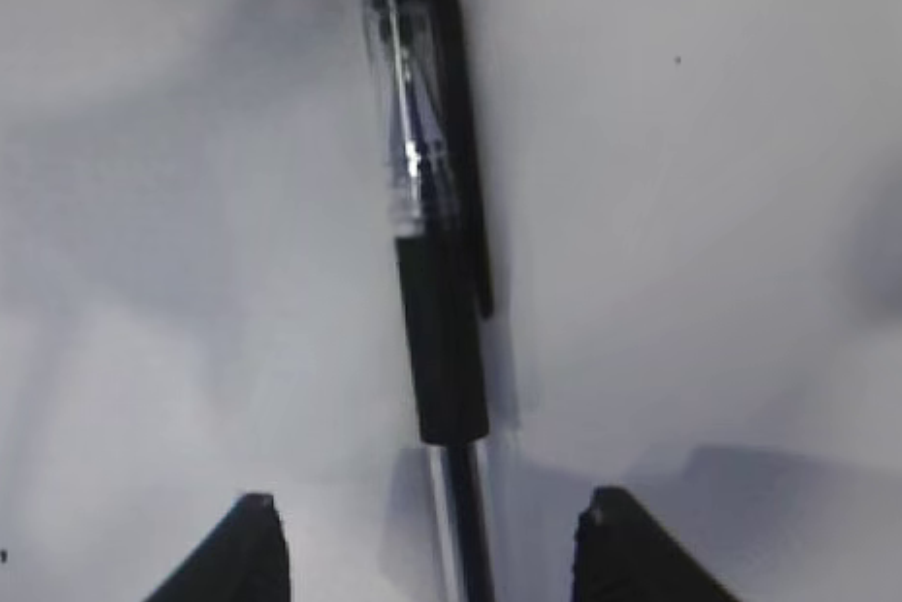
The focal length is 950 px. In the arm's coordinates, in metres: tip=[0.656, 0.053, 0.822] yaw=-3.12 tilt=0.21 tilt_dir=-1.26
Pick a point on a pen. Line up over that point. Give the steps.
Pen: at (443, 327)
Where the gripper would land: (432, 462)
Gap right in the image ≈ 0.001 m
Gap up in the image ≈ 0.021 m
Image right, in the arm's axes = (cos(yaw), sin(yaw)) = (cos(-3.12), sin(-3.12)) = (-1.000, -0.022)
Image up, in the arm's axes = (-sin(yaw), cos(yaw)) = (0.022, -1.000)
Move = gap right × image right + gap up × image up = 0.001 × (-1.000, -0.022) + 0.021 × (0.022, -1.000) = (-0.001, -0.021) m
New position = tip + move = (0.656, 0.053) + (-0.001, -0.021) = (0.655, 0.032) m
Length of the move = √((-0.001)² + (-0.021)²) = 0.021 m
Lined up already (within 0.02 m)? 0.021 ≥ 0.02, so no
